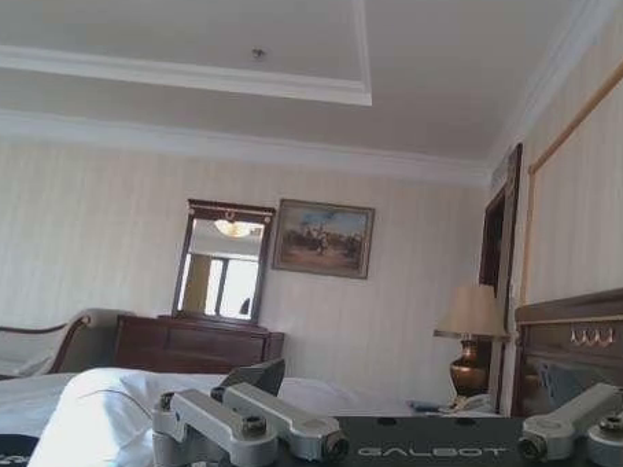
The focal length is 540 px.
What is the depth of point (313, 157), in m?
4.52
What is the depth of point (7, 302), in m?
4.33
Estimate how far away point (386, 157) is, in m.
4.52
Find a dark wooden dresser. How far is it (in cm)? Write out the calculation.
Pixel: (179, 345)
Opposite edges: (116, 341), (282, 349)
Apparent size = √((282 − 116)² + (349 − 341)²) = 166 px
True size ≈ 117.7 cm
Depth = focal length × true size / apparent size = 540 × 117.7 / 166 = 382.9 cm
